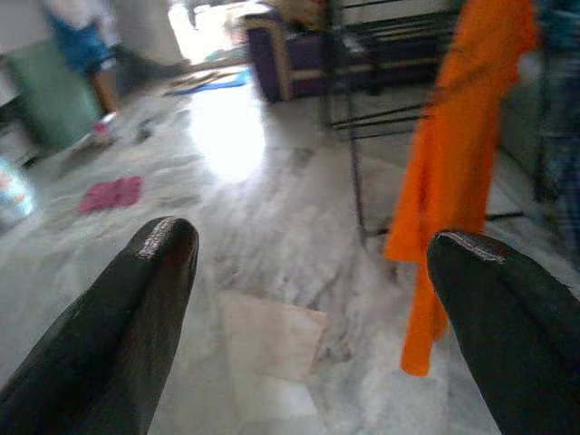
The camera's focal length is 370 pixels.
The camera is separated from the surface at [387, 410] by 731 millimeters.
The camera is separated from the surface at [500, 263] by 74 millimeters.
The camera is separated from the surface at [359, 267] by 1020 millimeters.
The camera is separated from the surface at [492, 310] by 73 millimeters.
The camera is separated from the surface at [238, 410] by 772 millimeters.
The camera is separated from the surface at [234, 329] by 919 millimeters.
